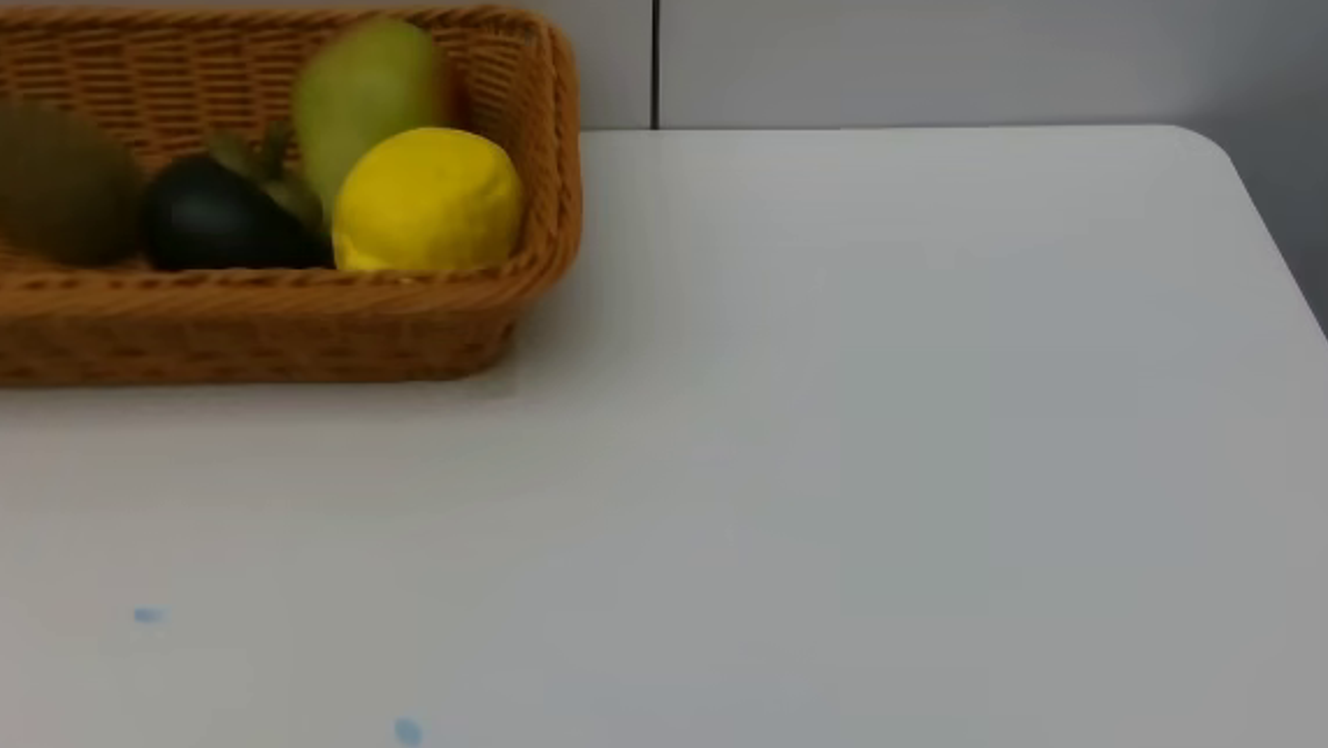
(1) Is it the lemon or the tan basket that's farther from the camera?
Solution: tan basket
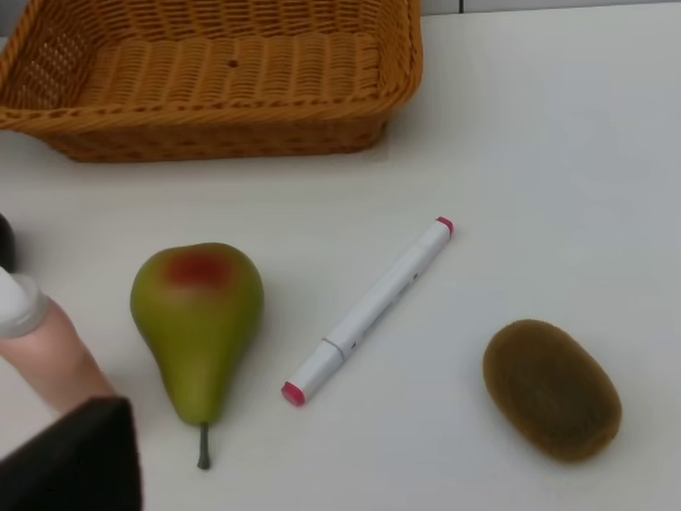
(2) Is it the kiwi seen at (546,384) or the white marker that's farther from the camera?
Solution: white marker
